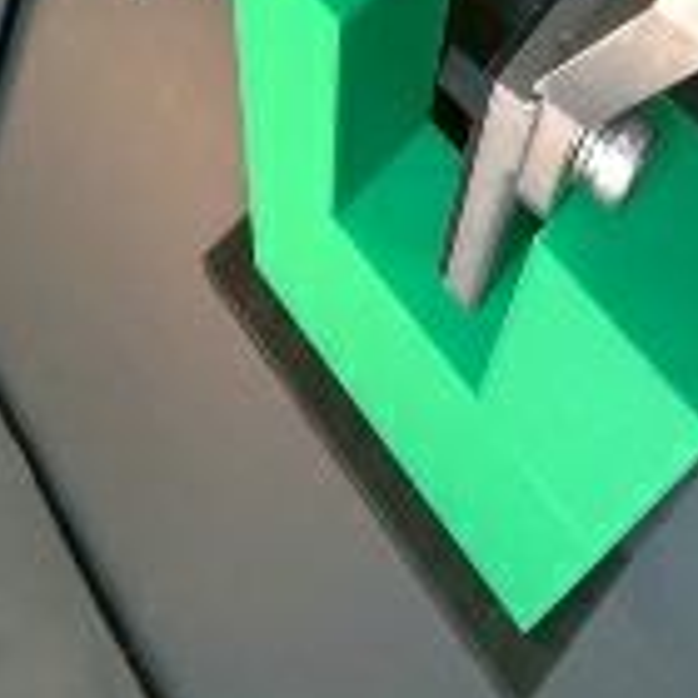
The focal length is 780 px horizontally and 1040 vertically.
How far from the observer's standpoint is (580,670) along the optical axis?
0.223m

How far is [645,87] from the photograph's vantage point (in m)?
0.101

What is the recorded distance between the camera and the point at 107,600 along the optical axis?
0.331m

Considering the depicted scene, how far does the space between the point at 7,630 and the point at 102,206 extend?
0.139 metres

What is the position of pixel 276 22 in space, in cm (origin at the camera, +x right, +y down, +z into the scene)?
(-1.3, -4.5, 13.9)

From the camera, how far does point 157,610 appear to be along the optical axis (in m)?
0.314

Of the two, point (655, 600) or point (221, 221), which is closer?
point (655, 600)

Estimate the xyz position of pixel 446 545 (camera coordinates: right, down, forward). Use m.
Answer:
(0.023, 0.036, 0.201)

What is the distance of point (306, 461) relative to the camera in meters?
0.262

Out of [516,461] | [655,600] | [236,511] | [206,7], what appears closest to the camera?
[516,461]

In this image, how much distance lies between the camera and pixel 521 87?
11.1 cm

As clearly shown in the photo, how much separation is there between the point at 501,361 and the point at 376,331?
0.138 feet

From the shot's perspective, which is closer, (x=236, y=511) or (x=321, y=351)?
(x=321, y=351)

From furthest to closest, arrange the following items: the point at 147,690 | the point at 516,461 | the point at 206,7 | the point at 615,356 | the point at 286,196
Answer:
the point at 147,690 → the point at 206,7 → the point at 286,196 → the point at 516,461 → the point at 615,356

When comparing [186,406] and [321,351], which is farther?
[186,406]

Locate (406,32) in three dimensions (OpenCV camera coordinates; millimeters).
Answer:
(10, -44, 142)

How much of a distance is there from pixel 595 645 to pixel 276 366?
10.0 centimetres

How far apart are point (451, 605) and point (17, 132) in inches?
9.37

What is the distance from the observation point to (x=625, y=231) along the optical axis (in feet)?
0.373

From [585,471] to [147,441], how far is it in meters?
0.206

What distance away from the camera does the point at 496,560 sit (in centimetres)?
18.5

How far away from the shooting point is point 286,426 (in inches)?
10.38

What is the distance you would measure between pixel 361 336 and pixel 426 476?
0.105ft
